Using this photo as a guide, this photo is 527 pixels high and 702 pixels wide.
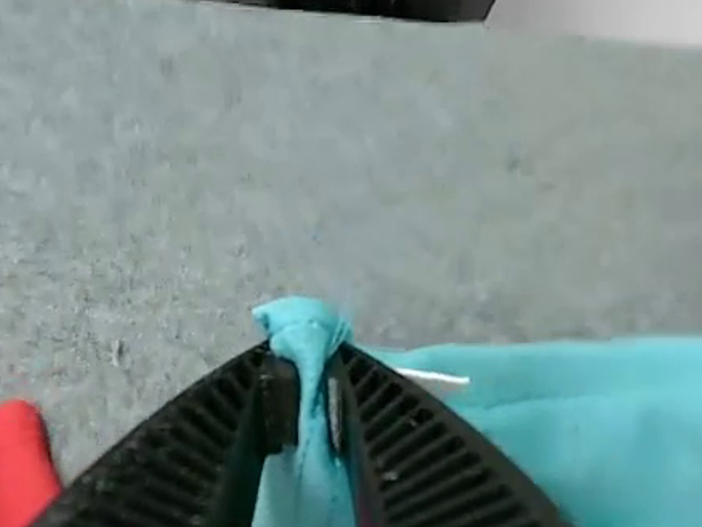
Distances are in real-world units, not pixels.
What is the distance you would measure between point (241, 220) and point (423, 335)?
119mm

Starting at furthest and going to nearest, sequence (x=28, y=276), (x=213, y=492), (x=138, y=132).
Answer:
(x=138, y=132), (x=28, y=276), (x=213, y=492)

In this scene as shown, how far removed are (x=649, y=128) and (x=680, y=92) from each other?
0.053 meters

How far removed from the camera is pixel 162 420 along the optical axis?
0.104m

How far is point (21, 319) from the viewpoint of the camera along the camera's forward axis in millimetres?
353

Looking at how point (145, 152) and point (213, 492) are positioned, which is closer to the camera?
point (213, 492)

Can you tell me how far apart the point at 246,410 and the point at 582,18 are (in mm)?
921

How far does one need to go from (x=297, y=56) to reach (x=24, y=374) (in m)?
0.269

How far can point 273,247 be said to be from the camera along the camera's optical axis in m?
0.397

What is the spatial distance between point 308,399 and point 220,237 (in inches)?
11.21

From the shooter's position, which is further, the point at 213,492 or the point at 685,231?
the point at 685,231

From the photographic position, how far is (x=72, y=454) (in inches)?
12.65

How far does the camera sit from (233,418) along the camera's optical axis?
0.107 meters

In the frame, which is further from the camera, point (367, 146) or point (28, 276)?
point (367, 146)

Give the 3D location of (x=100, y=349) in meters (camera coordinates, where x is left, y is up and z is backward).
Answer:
(0.120, -0.041, -0.350)

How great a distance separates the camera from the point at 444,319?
0.390 m

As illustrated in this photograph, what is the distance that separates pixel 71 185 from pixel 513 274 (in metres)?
0.253

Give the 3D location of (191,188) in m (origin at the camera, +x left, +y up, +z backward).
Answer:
(0.091, 0.043, -0.413)

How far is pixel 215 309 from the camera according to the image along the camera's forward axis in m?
0.371

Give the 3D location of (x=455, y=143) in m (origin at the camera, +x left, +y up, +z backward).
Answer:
(-0.067, 0.077, -0.467)

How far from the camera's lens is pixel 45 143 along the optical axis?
0.416 m

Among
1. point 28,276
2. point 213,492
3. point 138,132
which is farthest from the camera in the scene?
point 138,132

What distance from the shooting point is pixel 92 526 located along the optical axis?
84 mm
